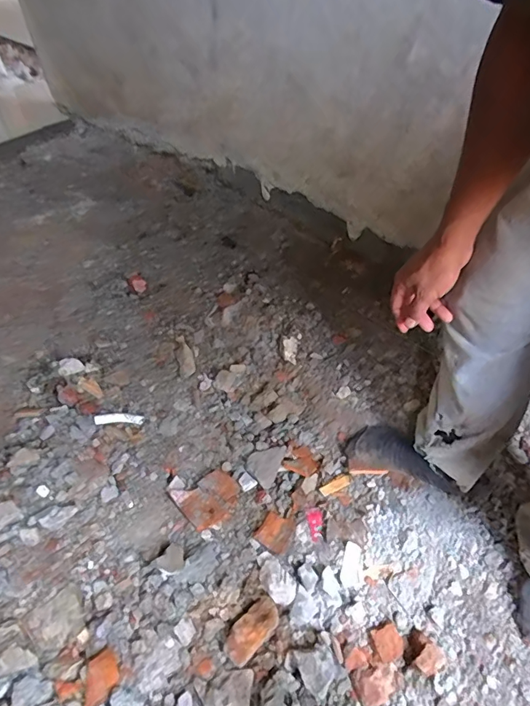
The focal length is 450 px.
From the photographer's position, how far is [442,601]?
769mm

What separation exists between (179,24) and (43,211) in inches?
29.08

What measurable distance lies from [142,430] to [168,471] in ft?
0.40

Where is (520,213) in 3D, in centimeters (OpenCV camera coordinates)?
(29.4, -16.0, 52.4)

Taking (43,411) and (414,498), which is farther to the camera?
(43,411)

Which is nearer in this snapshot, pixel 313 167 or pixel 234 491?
pixel 234 491

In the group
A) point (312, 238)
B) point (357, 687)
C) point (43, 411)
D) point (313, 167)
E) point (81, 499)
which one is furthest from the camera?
point (312, 238)

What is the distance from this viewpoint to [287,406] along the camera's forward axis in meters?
1.01

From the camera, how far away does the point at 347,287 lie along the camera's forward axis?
1.29 meters

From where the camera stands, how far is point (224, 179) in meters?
1.54

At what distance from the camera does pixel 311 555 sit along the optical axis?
80.0 centimetres

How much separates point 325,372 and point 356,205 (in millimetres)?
461

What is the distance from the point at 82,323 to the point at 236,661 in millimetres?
857

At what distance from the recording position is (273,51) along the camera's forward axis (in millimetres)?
1150

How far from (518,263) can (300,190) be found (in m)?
0.90

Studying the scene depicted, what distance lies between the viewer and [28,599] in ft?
2.43

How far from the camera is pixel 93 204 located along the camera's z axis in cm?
159.8

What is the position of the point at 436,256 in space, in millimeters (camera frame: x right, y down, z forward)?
(211, -118, 558)

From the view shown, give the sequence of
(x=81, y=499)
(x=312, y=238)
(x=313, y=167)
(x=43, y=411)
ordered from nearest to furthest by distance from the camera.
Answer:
1. (x=81, y=499)
2. (x=43, y=411)
3. (x=313, y=167)
4. (x=312, y=238)

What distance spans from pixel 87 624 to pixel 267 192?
1.22 m

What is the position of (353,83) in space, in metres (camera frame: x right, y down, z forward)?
(0.202, -0.615, 1.035)

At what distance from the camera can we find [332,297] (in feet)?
4.11

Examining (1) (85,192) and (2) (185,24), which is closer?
(2) (185,24)
